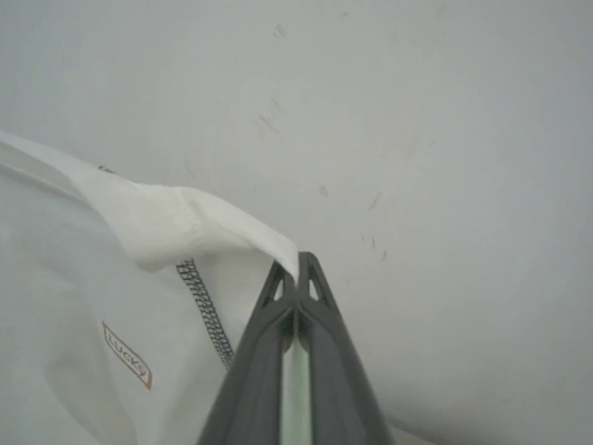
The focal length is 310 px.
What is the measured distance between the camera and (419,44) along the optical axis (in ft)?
0.915

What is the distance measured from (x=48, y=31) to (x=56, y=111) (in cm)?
11.2

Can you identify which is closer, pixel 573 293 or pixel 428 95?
pixel 428 95

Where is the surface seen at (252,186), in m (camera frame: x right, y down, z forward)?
(-0.058, -0.047, 0.398)

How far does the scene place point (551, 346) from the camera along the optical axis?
0.395 metres

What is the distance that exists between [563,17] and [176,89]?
38.4 centimetres

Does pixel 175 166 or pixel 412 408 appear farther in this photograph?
pixel 412 408

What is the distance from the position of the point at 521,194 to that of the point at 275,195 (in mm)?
274

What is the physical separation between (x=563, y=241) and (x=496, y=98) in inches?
7.05

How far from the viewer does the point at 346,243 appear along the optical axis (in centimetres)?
40.2

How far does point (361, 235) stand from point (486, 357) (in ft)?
0.875

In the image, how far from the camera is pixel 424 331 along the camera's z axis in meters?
0.441

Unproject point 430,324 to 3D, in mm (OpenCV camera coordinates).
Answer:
(189, 145, 431)

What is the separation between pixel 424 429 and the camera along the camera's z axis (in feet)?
1.800

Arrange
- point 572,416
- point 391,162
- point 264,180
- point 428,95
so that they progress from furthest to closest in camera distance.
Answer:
point 572,416
point 264,180
point 391,162
point 428,95

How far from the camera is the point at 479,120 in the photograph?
292 mm

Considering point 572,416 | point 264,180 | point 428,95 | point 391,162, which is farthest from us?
point 572,416

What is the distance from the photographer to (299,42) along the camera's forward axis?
304 mm

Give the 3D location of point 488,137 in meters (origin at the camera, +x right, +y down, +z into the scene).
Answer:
(0.189, -0.084, 0.297)

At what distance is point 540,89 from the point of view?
26.5cm

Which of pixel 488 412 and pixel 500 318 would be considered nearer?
pixel 500 318

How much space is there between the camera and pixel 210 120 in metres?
0.368

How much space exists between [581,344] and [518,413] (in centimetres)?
17.1
